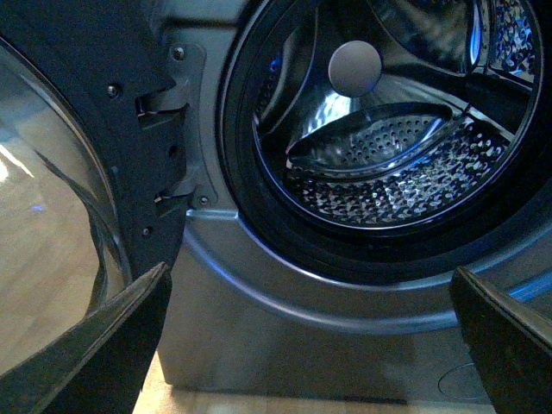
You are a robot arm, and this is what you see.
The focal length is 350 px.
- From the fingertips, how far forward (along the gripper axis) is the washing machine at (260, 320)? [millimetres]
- About 256 mm.
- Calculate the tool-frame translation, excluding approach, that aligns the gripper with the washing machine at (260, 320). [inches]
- Move the gripper 1.2 in left and 11.8 in down.
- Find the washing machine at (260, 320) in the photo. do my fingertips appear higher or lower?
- The fingertips are higher in the photo.
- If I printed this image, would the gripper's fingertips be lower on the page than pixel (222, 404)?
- No.
